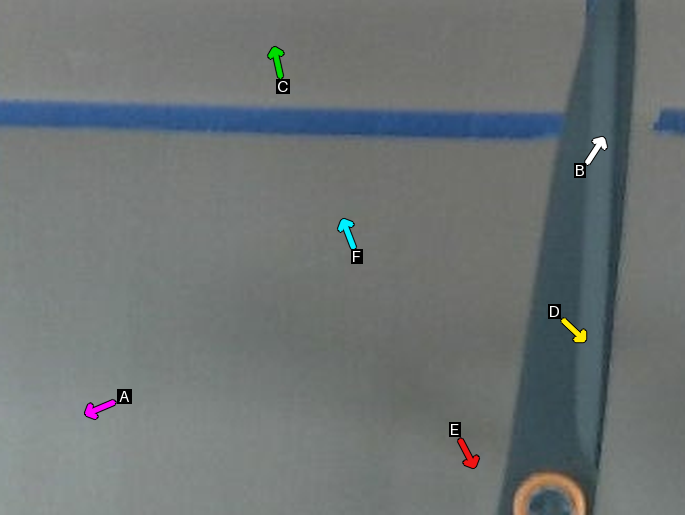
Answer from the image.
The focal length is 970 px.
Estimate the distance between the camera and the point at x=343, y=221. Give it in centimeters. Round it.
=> 37 cm.
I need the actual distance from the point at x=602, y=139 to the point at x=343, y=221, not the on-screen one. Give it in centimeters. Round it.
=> 23 cm.
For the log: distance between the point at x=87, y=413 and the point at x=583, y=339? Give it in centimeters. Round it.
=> 28 cm.
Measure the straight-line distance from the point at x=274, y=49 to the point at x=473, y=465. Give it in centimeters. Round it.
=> 17 cm.
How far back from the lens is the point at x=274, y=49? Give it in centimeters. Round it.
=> 38 cm.
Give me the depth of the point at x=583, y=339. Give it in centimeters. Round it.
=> 14 cm.
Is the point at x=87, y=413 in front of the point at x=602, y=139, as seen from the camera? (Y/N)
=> N.
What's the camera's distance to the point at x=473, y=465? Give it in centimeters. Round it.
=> 35 cm.
